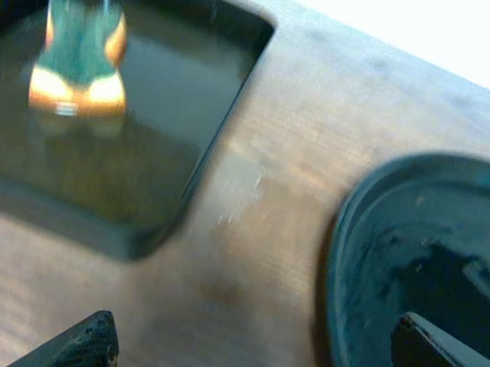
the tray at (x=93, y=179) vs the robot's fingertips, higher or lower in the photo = higher
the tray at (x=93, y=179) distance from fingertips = 15.8 centimeters
